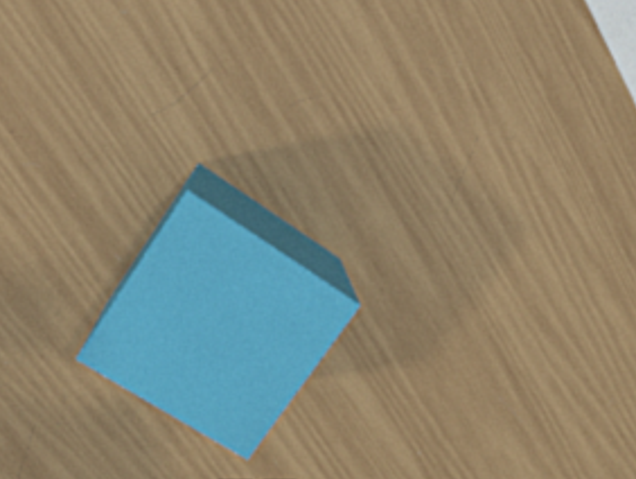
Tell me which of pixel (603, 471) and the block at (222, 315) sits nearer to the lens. The block at (222, 315)
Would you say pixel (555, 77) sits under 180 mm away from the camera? No
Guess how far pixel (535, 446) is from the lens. 279 mm
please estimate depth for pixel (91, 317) 258 mm
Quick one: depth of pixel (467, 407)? 274 mm
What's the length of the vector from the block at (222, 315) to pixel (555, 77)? 122 mm
